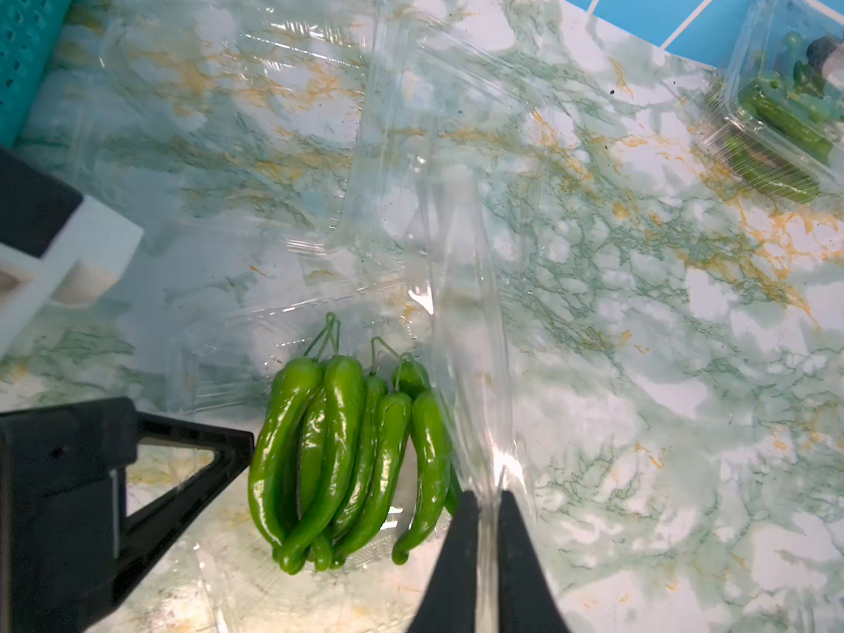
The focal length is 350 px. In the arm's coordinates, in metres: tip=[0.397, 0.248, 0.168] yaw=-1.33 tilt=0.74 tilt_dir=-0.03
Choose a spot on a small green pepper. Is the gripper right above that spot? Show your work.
Small green pepper: pixel (395, 405)
Spot straight below the gripper: (475, 512)
Error right in the picture ≈ -0.020 m
Error up in the picture ≈ 0.025 m
Picture right, in the arm's axes = (cos(yaw), sin(yaw)) = (cos(-1.33), sin(-1.33)) = (0.238, -0.971)
Picture up, in the arm's axes = (-sin(yaw), cos(yaw)) = (0.971, 0.238)
Move = error right * picture right + error up * picture up = -0.020 * (0.238, -0.971) + 0.025 * (0.971, 0.238) = (0.020, 0.025) m
New position = tip + move = (0.397, 0.248) + (0.020, 0.025) = (0.417, 0.273) m
Length of the move = sqrt(0.020^2 + 0.025^2) = 0.032 m
Lined up (within 0.02 m)? 0.032 >= 0.02, so no
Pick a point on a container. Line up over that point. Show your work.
Container: pixel (810, 128)
Spot straight below the gripper: (475, 512)
Error right in the picture ≈ 0.336 m
Error up in the picture ≈ 0.257 m
Picture right, in the arm's axes = (cos(yaw), sin(yaw)) = (cos(-1.33), sin(-1.33)) = (0.238, -0.971)
Picture up, in the arm's axes = (-sin(yaw), cos(yaw)) = (0.971, 0.238)
Move = error right * picture right + error up * picture up = 0.336 * (0.238, -0.971) + 0.257 * (0.971, 0.238) = (0.330, -0.265) m
New position = tip + move = (0.397, 0.248) + (0.330, -0.265) = (0.727, -0.017) m
Length of the move = sqrt(0.330^2 + (-0.265)^2) = 0.423 m
Lined up to begin with (within 0.02 m)? 0.423 >= 0.02, so no
